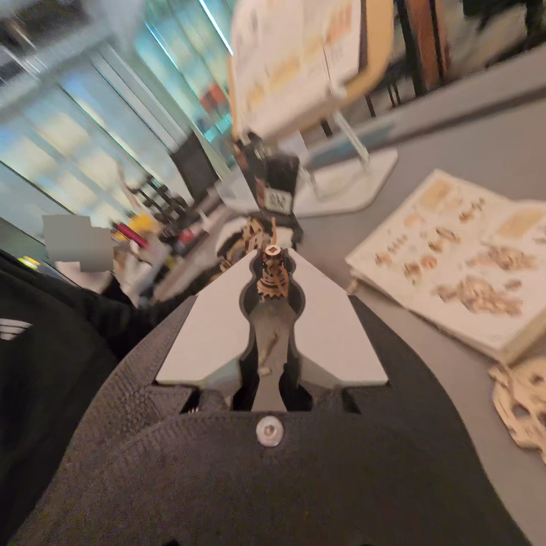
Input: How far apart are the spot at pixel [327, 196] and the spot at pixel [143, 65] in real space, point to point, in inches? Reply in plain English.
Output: Between the spot at pixel [327, 196] and the spot at pixel [143, 65], the distance is 223.8 in.
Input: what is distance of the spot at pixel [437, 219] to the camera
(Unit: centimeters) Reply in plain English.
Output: From where the picture was taken, the spot at pixel [437, 219] is about 27.1 cm away.
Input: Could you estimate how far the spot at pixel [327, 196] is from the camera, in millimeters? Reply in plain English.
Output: The spot at pixel [327, 196] is at a depth of 494 mm.
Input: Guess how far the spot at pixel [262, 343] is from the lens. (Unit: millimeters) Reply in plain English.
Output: The spot at pixel [262, 343] has a depth from the camera of 344 mm.
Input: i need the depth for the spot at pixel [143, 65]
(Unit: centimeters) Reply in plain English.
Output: The estimated depth of the spot at pixel [143, 65] from the camera is 414.9 cm.
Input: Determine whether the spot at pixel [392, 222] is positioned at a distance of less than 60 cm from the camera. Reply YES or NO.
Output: YES
